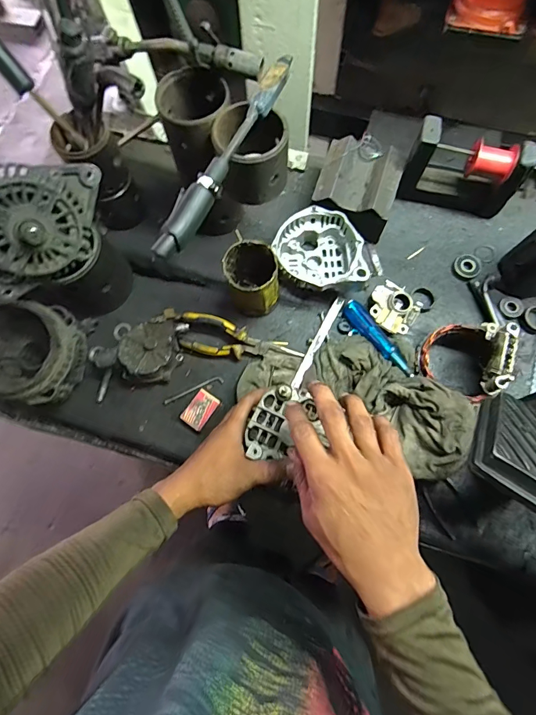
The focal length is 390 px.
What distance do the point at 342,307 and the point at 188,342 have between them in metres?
0.248

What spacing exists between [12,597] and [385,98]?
1.303 metres

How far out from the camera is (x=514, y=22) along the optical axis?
2.021 feet

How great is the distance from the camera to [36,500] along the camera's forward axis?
4.536 feet

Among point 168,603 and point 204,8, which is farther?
point 204,8

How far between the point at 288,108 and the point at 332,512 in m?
0.737

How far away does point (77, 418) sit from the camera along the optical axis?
2.009 ft

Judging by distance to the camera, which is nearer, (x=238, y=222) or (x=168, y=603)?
(x=168, y=603)

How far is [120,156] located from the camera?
0.568 meters

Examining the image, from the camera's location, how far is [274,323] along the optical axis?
0.630m

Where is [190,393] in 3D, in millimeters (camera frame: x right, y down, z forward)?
(-119, 54, 608)

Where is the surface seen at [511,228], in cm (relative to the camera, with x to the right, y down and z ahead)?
(41.2, -22.0, 65.8)

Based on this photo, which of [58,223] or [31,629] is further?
[58,223]

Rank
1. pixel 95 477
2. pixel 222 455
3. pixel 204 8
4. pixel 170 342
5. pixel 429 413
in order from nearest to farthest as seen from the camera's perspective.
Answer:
pixel 222 455 → pixel 429 413 → pixel 170 342 → pixel 95 477 → pixel 204 8

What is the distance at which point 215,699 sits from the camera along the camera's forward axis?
275 mm

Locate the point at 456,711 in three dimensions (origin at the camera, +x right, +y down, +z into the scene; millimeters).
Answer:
(124, 231, 265)

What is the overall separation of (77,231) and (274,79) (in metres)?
0.297

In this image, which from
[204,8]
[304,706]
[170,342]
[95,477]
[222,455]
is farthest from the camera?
[204,8]

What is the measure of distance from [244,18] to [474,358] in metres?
0.664

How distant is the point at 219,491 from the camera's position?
41.9cm

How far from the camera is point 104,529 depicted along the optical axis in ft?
1.263

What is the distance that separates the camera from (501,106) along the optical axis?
6.790 ft

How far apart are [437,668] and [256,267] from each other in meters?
0.507
